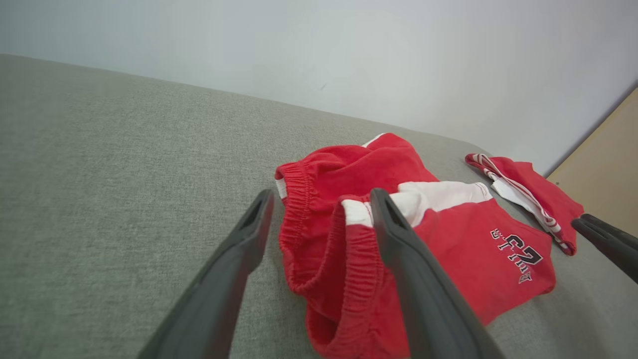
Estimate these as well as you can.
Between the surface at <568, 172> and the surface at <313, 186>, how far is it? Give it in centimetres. 129.2 centimetres.
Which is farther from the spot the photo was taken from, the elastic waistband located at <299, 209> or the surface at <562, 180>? The surface at <562, 180>.
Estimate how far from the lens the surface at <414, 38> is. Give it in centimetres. 52.6 centimetres.
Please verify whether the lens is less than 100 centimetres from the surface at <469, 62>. Yep.
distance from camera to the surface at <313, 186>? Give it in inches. 7.1 inches.
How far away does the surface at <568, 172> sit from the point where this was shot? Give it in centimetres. 94.0 centimetres.
